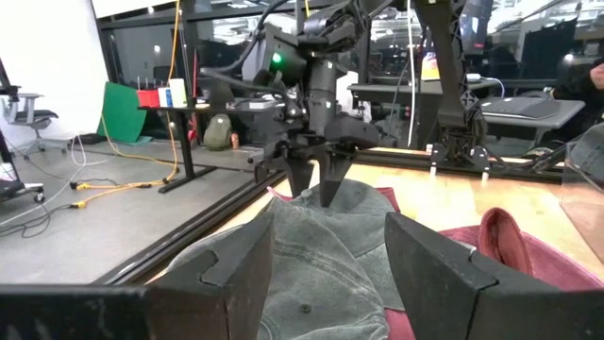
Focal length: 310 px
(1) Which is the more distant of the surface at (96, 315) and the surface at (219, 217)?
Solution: The surface at (219, 217)
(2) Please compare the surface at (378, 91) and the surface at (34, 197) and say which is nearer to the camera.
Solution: The surface at (378, 91)
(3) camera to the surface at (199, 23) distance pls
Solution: ~11 ft
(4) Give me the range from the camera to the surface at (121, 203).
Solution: ~7 ft
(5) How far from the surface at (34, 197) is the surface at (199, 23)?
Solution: ~8 ft
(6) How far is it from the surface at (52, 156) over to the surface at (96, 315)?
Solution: ~13 ft
